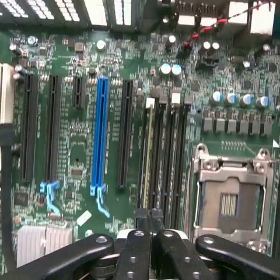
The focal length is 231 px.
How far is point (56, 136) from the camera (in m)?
0.195
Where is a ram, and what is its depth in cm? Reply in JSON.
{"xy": [149, 151], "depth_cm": 19.9}
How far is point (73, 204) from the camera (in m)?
0.203
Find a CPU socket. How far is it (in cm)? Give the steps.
Position in the image: (230, 201)
Endpoints: (195, 194), (270, 200)
Apparent size = sqrt((270 - 195)^2 + (200 - 194)^2) = 75 px
Real size ≈ 6.9 cm
Distance = focal length * real size / apparent size = 231 * 6.9 / 75 = 21.3 cm
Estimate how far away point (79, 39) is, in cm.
19.8
